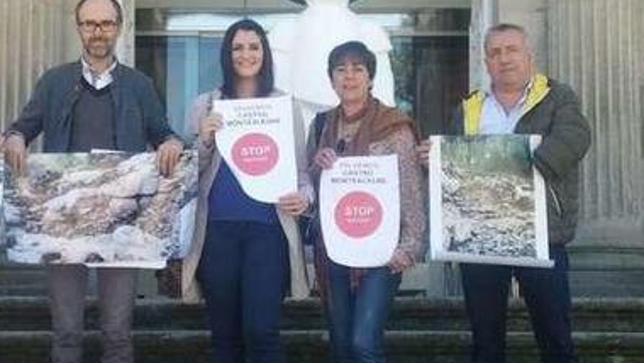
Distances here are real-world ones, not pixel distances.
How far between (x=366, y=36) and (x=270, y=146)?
6.16 ft

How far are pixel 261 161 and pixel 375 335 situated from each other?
31.9 inches

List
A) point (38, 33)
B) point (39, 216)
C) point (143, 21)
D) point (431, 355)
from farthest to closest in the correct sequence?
point (143, 21), point (38, 33), point (431, 355), point (39, 216)

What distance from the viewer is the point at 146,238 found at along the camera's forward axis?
5155mm

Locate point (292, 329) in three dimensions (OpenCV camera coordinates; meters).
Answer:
(-0.15, 0.74, 6.55)

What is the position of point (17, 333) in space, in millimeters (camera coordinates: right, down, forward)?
(-1457, 727, 6251)

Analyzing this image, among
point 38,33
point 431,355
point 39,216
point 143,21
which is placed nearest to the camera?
point 39,216

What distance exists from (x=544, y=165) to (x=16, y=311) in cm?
292

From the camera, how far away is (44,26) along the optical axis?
28.4ft

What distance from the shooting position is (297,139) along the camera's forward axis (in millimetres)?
5376

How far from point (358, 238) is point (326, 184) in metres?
0.26

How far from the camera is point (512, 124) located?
17.9 ft

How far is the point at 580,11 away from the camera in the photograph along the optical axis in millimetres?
8636

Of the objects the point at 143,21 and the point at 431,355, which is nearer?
the point at 431,355

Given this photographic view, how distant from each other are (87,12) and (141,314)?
73.8 inches

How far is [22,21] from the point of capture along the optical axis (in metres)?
8.57

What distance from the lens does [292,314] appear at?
672 cm

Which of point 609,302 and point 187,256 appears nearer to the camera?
point 187,256

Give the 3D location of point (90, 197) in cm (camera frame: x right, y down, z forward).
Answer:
(-91, 6, 516)

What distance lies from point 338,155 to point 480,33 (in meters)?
4.60

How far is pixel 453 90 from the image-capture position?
12582 mm

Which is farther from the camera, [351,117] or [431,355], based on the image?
[431,355]

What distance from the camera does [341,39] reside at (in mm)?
6965
